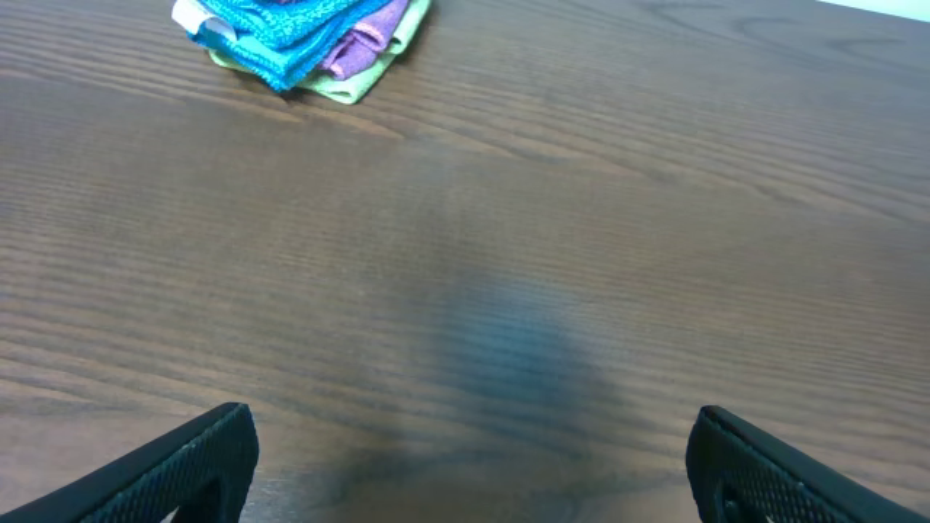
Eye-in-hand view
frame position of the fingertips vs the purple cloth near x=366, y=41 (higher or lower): lower
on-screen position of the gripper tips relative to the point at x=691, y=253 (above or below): below
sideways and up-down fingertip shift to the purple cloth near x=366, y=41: left 0.064 m; up 0.067 m
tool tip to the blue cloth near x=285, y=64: 0.241 m
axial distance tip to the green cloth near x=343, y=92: 0.245 m
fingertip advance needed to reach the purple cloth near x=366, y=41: 0.255 m
